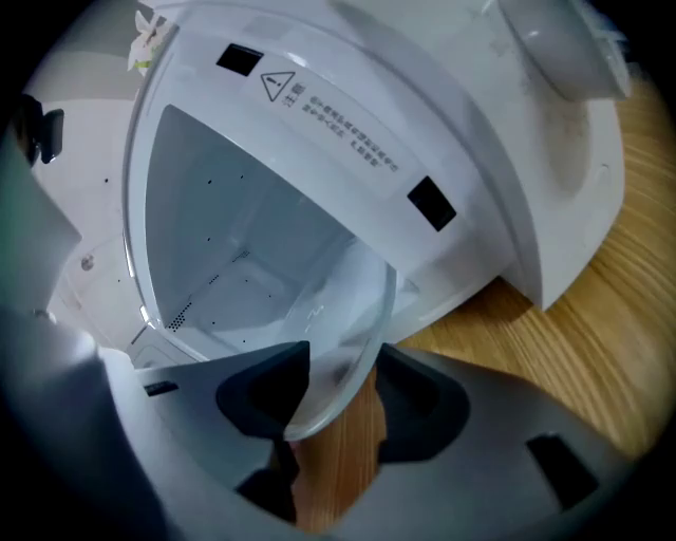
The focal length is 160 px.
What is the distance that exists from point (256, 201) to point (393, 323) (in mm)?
305

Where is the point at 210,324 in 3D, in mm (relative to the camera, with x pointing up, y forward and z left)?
(-96, 209, 217)

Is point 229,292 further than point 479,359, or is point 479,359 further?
point 229,292

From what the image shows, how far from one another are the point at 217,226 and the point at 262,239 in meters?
0.126

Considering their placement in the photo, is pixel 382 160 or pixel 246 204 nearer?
pixel 382 160

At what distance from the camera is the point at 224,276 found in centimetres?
27.8

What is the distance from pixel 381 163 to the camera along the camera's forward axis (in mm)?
50

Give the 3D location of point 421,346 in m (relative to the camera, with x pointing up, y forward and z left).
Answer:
(-0.061, 0.109, -0.061)

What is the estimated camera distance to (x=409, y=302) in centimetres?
8.6

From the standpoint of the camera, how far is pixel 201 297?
219mm

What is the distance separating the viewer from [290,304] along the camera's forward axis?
0.335 m

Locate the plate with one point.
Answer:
[340,308]

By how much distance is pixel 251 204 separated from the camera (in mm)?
262

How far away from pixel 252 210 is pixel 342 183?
0.298 meters

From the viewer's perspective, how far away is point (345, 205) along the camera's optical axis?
0.194ft

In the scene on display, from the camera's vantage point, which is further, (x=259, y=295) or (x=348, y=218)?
(x=259, y=295)

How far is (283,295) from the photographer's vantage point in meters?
0.358

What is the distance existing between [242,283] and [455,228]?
365 mm
